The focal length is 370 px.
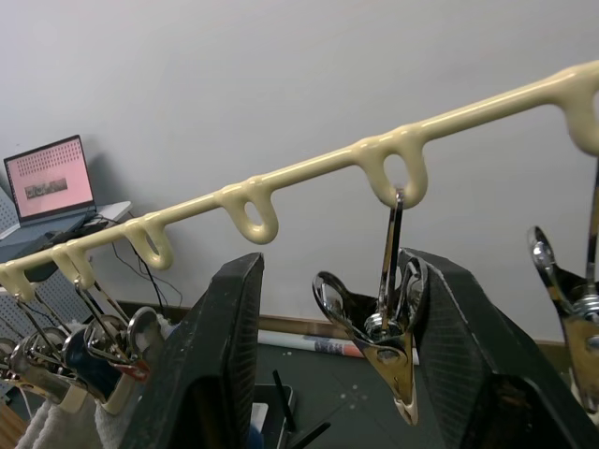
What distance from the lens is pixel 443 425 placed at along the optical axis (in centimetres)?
7.6

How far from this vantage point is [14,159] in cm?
108.7

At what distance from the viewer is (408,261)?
0.312 ft

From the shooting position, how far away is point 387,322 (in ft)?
0.310

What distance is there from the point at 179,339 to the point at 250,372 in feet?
0.062

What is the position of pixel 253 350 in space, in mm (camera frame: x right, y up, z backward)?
(-11, -28, -81)

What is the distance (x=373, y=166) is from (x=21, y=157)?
1.311 m

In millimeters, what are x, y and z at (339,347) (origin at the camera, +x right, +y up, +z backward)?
(116, -375, -1102)

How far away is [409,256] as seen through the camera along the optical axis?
0.313 ft

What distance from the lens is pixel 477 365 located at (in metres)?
0.063

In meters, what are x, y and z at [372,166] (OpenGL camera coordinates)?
(0.020, 0.016, -0.103)

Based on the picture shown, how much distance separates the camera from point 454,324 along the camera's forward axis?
0.235 feet

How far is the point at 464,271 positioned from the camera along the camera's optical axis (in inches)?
3.17

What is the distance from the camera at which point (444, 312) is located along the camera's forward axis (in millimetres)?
76
